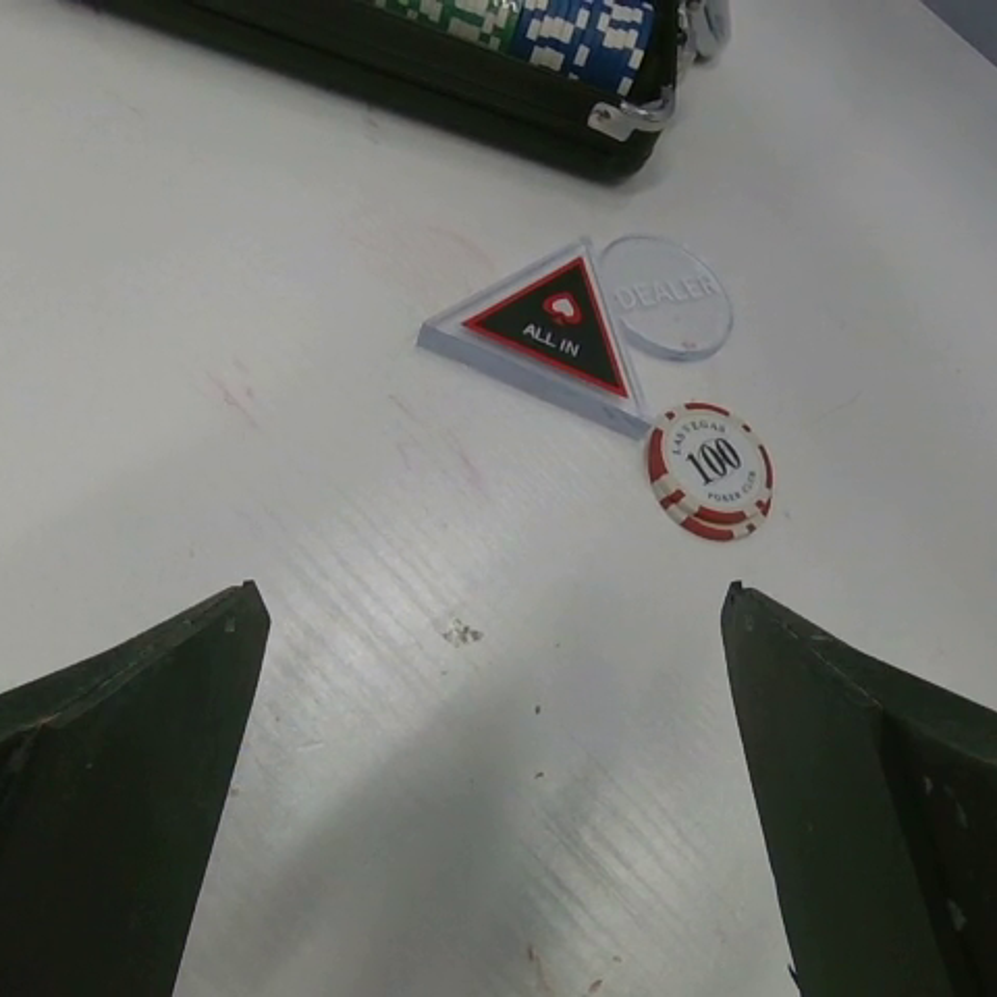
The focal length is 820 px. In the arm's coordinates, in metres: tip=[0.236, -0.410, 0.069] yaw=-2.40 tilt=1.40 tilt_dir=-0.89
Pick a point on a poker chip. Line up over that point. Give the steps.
Poker chip: pixel (711, 468)
Going straight down, the gripper lands at: (428, 689)
Error right in the picture ≈ 0.079 m
Error up in the picture ≈ 0.071 m
Picture right, in the arm's axes = (cos(yaw), sin(yaw)) = (cos(-2.40), sin(-2.40)) = (-0.737, -0.675)
Picture up, in the arm's axes = (-sin(yaw), cos(yaw)) = (0.675, -0.737)
Move = error right * picture right + error up * picture up = 0.079 * (-0.737, -0.675) + 0.071 * (0.675, -0.737) = (-0.010, -0.106) m
Target = tip + move = (0.236, -0.410) + (-0.010, -0.106) = (0.226, -0.516) m
Distance to move = sqrt((-0.010)^2 + (-0.106)^2) = 0.106 m
Already lined up (within 0.02 m)? 0.106 >= 0.02, so no
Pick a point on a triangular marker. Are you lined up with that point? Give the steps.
Triangular marker: pixel (534, 331)
Going straight down, the gripper lands at: (428, 689)
Error right in the picture ≈ 0.022 m
Error up in the picture ≈ 0.105 m
Picture right, in the arm's axes = (cos(yaw), sin(yaw)) = (cos(-2.40), sin(-2.40)) = (-0.737, -0.675)
Picture up, in the arm's axes = (-sin(yaw), cos(yaw)) = (0.675, -0.737)
Move = error right * picture right + error up * picture up = 0.022 * (-0.737, -0.675) + 0.105 * (0.675, -0.737) = (0.055, -0.092) m
Target = tip + move = (0.236, -0.410) + (0.055, -0.092) = (0.291, -0.502) m
Distance to move = sqrt(0.055^2 + (-0.092)^2) = 0.107 m
Lined up (within 0.02 m)? 0.107 >= 0.02, so no
